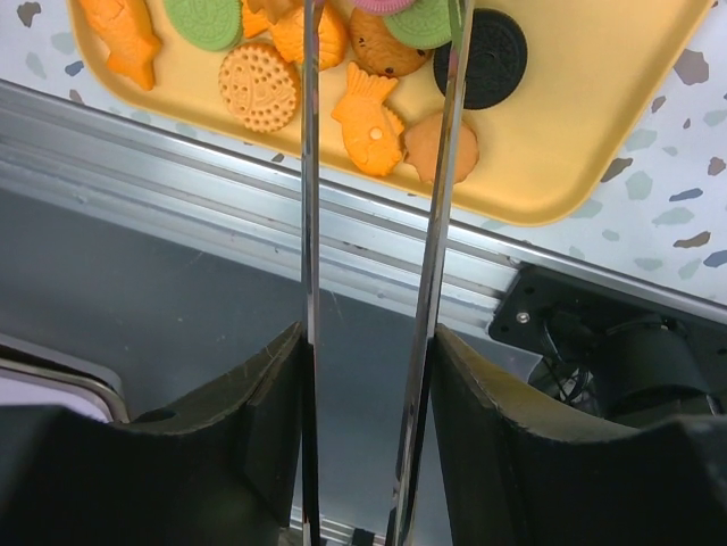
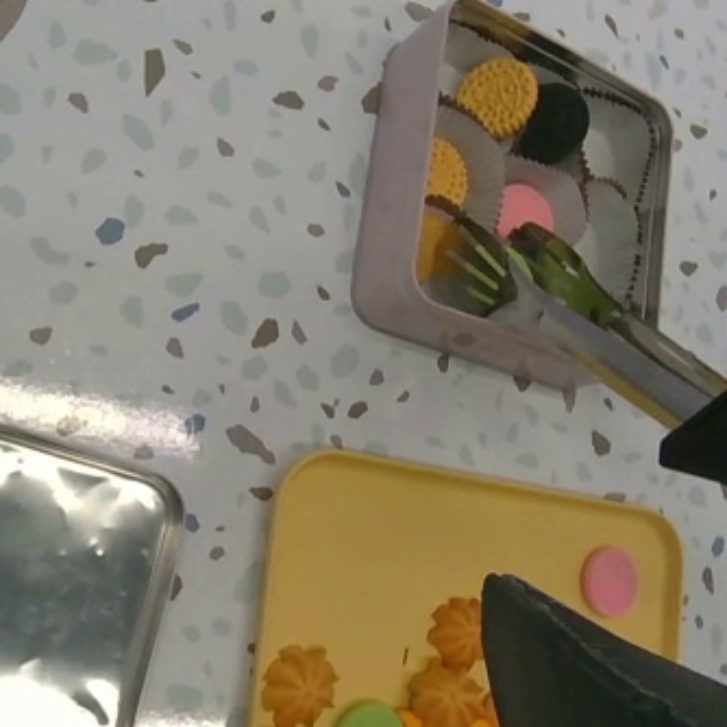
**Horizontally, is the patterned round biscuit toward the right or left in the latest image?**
right

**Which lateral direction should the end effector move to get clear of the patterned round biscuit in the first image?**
right

